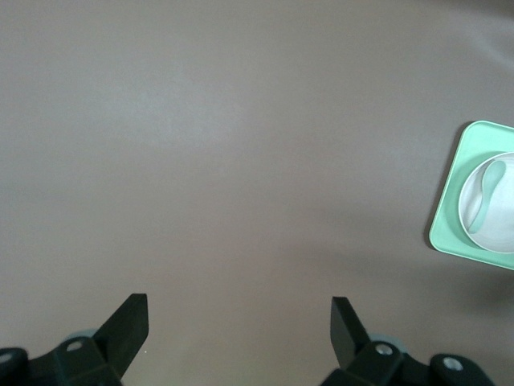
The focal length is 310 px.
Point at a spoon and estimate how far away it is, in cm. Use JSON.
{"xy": [493, 174], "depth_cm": 58.8}
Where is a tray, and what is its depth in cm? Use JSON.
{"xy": [484, 140], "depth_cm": 60.1}
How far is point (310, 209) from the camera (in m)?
0.62
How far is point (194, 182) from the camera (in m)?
0.62
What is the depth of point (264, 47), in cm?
59.3
